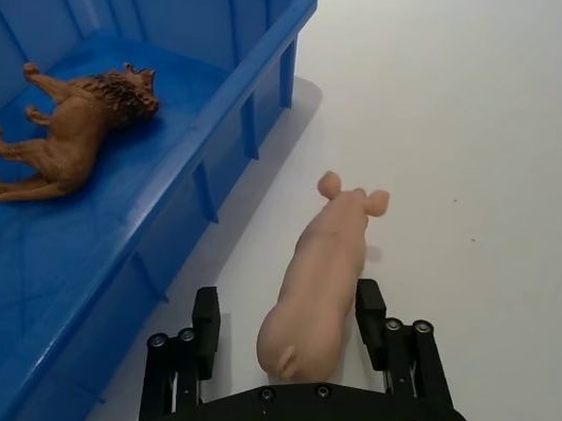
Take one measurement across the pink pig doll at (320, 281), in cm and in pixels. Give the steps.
Physical size ≈ 2.7 cm
Endpoints: (287, 270), (354, 293)
Size in pixels = √((354 − 287)² + (293 − 270)²) = 71 px
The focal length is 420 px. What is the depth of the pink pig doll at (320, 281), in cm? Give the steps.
Depth = focal length × physical size ÷ size in pixels = 420 × 2.7 ÷ 71 = 16.0 cm
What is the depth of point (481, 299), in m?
0.201
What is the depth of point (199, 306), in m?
0.163
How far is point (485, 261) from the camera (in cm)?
21.2
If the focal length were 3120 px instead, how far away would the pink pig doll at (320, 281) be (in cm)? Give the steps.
Depth = focal length × physical size ÷ size in pixels = 3120 × 2.7 ÷ 71 = 118.6 cm
